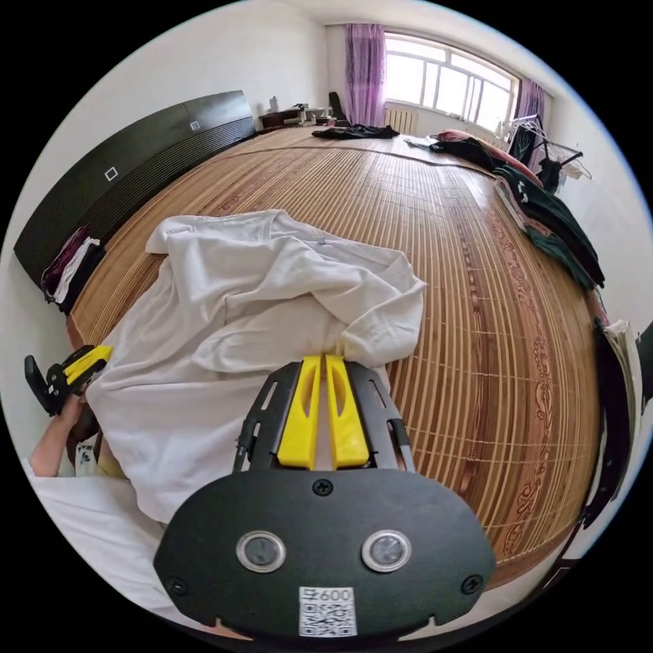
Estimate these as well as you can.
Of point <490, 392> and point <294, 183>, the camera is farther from point <294, 183>.
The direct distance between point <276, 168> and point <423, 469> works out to 33 in.
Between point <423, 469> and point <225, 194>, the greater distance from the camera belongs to point <225, 194>.
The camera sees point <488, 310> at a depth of 9 in.
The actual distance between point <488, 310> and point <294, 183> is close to 21 in.
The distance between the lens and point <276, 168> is 20 in.
